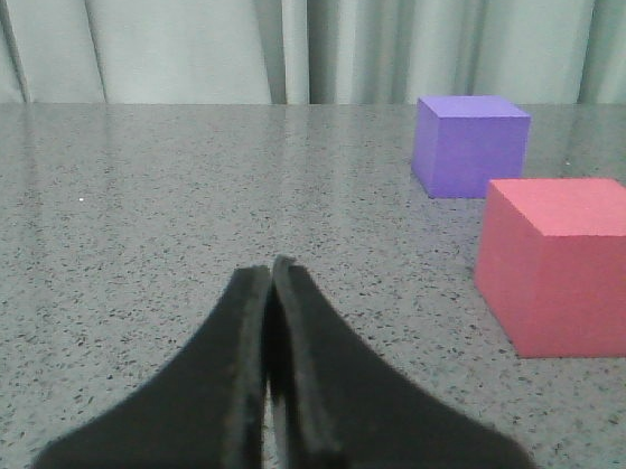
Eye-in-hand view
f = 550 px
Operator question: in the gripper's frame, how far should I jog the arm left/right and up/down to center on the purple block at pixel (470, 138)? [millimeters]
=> In the end effector's frame, pointing the fingers straight at the purple block at pixel (470, 138) calls for a shift of 141 millimeters right and 35 millimeters down.
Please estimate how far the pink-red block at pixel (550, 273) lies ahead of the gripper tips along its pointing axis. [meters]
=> Along the tool axis, the pink-red block at pixel (550, 273) sits beyond the tool tip by 0.098 meters.
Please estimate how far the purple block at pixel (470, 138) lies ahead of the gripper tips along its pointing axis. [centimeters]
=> Moving straight along its axis, the tool tip reaches the level of the purple block at pixel (470, 138) after 26.2 centimeters.
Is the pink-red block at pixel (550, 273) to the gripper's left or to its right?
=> Compared with the jaws, the pink-red block at pixel (550, 273) is off to the right.
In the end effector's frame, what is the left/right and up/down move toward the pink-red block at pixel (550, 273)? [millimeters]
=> Aligning the claw with the pink-red block at pixel (550, 273) in the gripper frame takes 115 millimeters right and 43 millimeters down.
